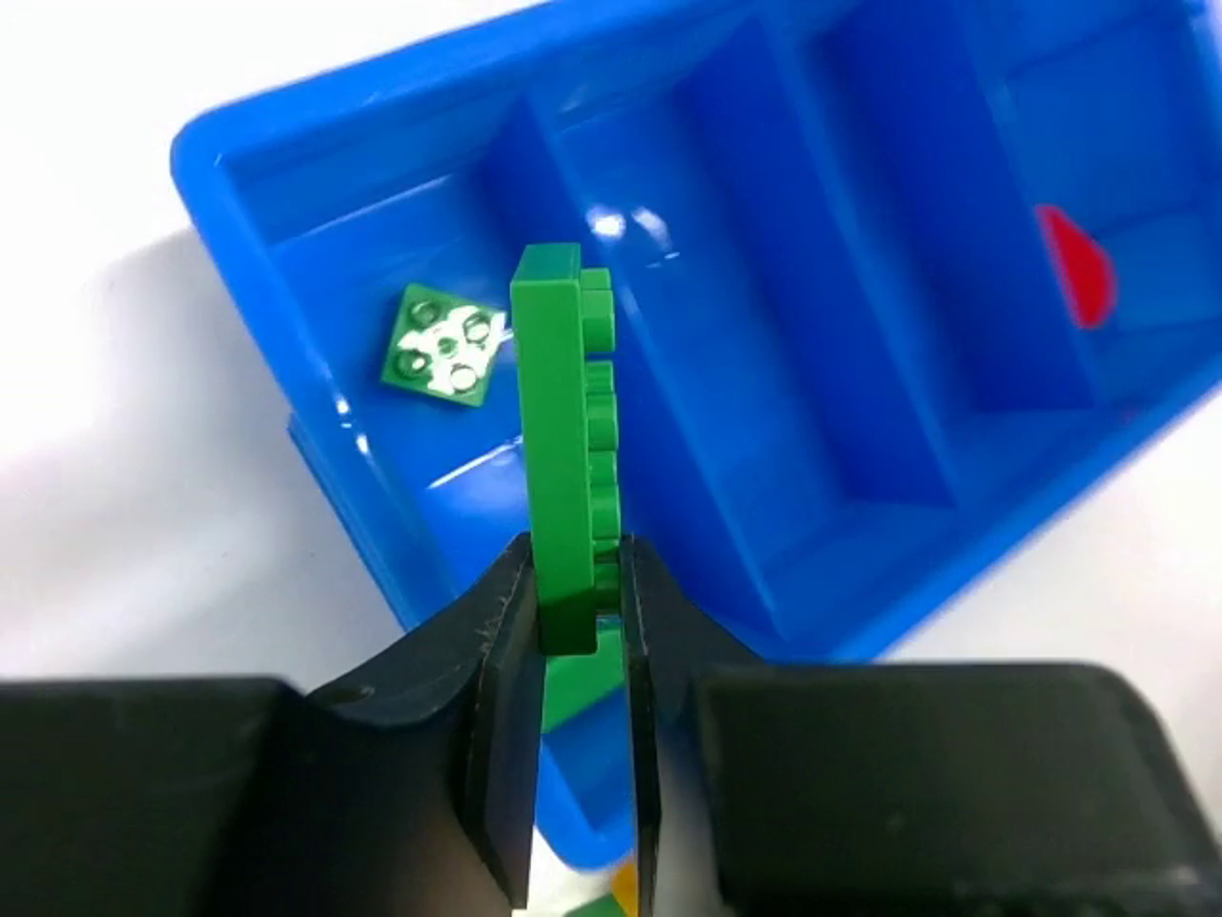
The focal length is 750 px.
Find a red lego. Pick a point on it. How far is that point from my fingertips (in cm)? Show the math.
Where the fingertips would meet: pixel (584, 552), depth ≈ 14.9 cm
Red lego: pixel (1079, 270), depth ≈ 31.3 cm
Ahead = object depth − fingertip depth = 31.3 − 14.9 = 16.4 cm
Right of the fingertips ≈ 20.2 cm
Down from the fingertips ≈ -9.8 cm
Total distance = √(ahead² + right² + down²) = √(16.4² + 20.2² + (-9.8)²) = 27.8 cm
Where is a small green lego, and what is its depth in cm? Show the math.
Pixel: (443, 344)
Edges: (391, 330), (493, 362)
Span in the image = √((493 − 391)² + (362 − 330)²) = 107 px
Real span ≈ 3.3 cm
Distance from the camera = focal length × real span ÷ span in the image = 750 × 3.3 ÷ 107 = 23.1 cm
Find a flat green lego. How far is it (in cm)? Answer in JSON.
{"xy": [568, 459], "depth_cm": 11.1}
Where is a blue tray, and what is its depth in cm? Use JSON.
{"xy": [289, 134], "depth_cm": 16.1}
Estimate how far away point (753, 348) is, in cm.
29.3
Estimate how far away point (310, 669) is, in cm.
23.9
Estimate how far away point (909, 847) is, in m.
0.029
